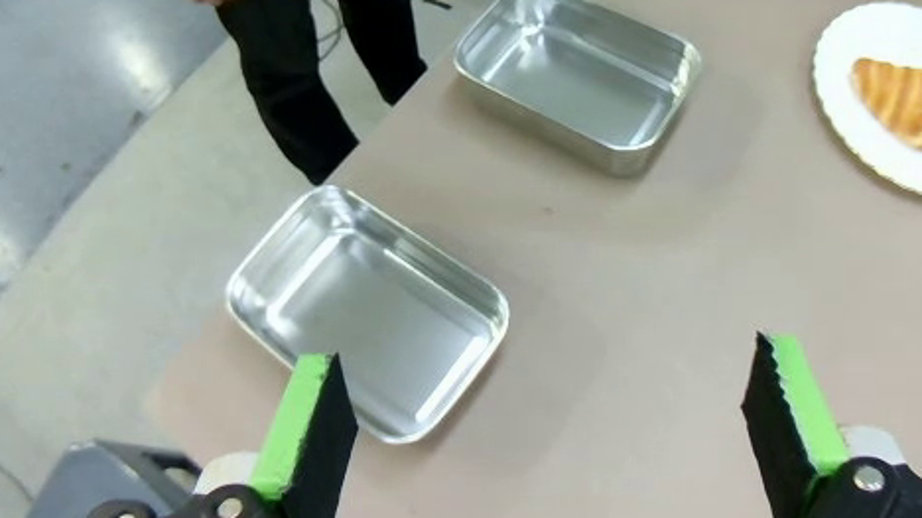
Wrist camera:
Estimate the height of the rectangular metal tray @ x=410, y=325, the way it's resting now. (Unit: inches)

I'd say 1.8 inches.

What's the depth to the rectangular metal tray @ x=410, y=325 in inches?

I'd estimate 20.5 inches.

